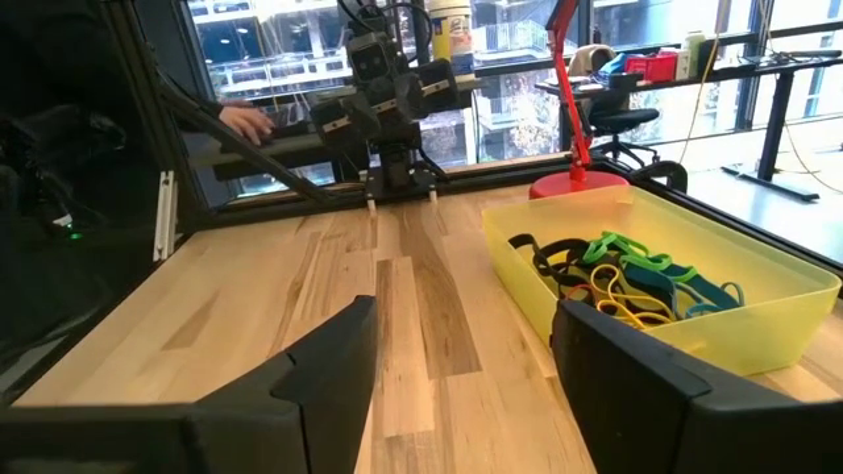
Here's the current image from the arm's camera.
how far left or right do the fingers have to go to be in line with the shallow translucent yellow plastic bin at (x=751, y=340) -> right: 20.1 centimetres
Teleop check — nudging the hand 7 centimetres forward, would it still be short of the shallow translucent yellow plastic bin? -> yep
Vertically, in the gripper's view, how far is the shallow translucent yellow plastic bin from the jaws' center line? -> down: 10.4 centimetres
